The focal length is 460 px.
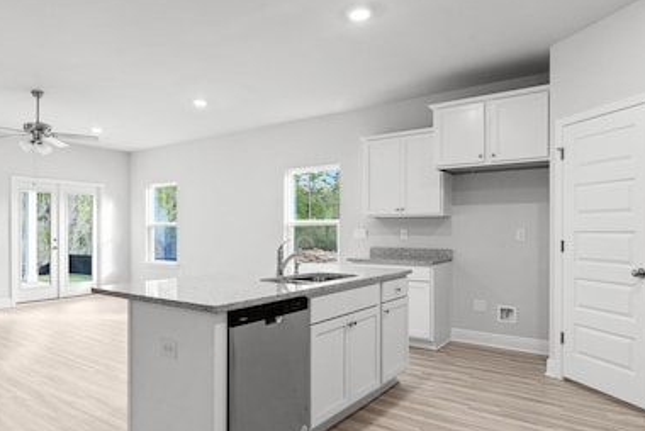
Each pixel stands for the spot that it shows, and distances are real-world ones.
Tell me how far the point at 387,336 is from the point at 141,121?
14.9 ft

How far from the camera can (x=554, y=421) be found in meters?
3.11

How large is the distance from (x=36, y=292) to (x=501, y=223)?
22.5ft

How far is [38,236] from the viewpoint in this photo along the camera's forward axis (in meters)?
7.10

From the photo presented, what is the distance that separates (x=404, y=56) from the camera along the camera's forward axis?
13.9 feet

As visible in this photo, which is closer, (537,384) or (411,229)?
(537,384)

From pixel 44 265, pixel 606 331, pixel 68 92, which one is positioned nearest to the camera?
pixel 606 331

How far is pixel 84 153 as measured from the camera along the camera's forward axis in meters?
7.66

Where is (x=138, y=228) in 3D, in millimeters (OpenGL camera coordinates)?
(-3504, -244, -8369)

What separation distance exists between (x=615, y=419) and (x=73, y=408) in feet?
11.6

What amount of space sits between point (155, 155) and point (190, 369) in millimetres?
6851

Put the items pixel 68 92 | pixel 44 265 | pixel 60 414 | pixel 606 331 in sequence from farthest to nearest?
pixel 44 265, pixel 68 92, pixel 606 331, pixel 60 414

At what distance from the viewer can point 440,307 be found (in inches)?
195

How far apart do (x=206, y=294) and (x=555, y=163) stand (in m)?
3.14

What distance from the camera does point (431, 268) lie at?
4.79m

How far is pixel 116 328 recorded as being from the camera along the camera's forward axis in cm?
535

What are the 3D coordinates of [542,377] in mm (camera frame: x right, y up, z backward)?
(1746, -1325, -4008)

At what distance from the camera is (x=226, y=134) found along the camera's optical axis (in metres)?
7.17

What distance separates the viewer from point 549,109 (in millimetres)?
4301

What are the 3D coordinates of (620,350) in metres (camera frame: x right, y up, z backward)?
(2.01, -0.93, -3.47)

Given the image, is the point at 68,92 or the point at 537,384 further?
the point at 68,92

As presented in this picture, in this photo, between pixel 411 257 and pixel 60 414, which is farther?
pixel 411 257

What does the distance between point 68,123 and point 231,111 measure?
2.36 meters
